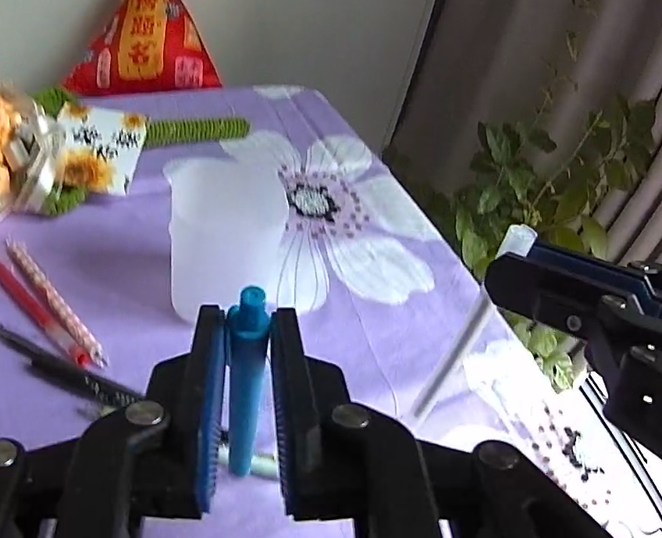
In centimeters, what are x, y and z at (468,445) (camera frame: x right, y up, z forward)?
(9.8, -12.4, 31.1)

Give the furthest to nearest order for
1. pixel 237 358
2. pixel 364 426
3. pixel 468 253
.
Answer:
pixel 468 253 > pixel 237 358 > pixel 364 426

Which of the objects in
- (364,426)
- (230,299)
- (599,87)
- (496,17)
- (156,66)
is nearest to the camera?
(364,426)

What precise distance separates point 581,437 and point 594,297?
0.267 meters

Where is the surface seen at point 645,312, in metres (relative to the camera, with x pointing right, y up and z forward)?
(0.104, -0.018, 0.133)

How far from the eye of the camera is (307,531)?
0.248 metres

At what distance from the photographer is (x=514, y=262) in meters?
0.149

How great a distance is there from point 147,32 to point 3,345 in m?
0.425

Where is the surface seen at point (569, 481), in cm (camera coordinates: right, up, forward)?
(18.1, -16.1, 30.1)

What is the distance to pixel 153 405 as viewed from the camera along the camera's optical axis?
80mm

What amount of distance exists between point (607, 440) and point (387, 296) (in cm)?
22.9

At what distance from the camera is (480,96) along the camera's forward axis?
2.864 feet

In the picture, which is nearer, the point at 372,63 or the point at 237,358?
the point at 237,358

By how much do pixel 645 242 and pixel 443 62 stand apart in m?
0.558

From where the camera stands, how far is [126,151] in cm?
38.5

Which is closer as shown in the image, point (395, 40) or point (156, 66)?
point (156, 66)

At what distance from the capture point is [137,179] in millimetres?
399

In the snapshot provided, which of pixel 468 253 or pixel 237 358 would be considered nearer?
pixel 237 358

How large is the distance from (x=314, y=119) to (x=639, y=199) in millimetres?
541

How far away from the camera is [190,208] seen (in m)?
0.284

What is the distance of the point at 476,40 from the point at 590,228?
44.6 cm

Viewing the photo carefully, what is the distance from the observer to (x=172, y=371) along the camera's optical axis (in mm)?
93

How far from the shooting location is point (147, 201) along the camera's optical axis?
1.266 ft
